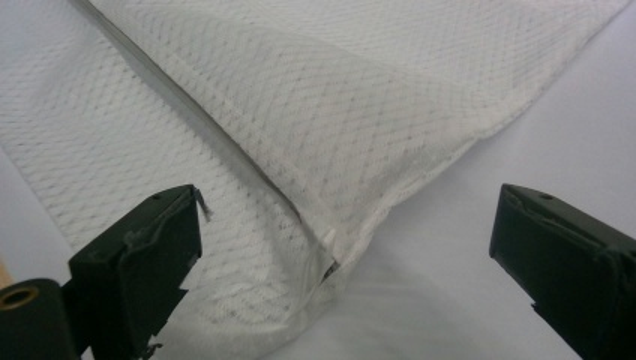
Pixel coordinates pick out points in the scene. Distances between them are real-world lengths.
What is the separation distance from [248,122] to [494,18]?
7.02 inches

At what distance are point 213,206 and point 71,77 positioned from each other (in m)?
0.131

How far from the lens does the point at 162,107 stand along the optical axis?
0.181m

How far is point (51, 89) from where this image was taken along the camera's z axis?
18.8 centimetres

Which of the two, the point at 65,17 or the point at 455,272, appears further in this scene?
the point at 65,17

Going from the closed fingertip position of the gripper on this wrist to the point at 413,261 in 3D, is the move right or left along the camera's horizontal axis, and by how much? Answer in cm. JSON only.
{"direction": "right", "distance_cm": 3.3}

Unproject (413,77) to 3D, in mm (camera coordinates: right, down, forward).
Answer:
(54, -57, 180)

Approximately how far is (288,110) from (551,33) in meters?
0.182

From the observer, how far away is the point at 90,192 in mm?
154

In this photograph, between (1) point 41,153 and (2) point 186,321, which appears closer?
(2) point 186,321

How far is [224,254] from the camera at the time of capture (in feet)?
0.423

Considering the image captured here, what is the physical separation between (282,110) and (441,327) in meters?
0.116

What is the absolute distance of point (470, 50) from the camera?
0.199m

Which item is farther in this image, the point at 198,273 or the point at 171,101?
the point at 171,101

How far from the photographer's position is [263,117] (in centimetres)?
15.5

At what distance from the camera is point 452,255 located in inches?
5.66

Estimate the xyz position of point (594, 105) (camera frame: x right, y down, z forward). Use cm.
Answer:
(15.6, -4.2, 18.1)

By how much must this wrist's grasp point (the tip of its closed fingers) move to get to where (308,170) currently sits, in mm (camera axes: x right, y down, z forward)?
(-13, -13, 26)

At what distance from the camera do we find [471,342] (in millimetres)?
128

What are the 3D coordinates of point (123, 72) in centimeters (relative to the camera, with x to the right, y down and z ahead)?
(-11.5, -6.4, 19.2)

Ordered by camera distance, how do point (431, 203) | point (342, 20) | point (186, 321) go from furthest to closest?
point (342, 20) → point (431, 203) → point (186, 321)

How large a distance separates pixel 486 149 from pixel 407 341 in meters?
0.104

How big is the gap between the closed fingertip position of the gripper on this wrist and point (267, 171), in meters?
0.047

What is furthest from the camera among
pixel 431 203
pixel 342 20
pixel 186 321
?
pixel 342 20

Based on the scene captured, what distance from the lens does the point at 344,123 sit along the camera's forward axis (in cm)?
14.6

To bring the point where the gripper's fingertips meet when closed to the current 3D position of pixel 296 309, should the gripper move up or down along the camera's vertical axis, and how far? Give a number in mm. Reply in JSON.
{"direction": "down", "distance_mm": 37}
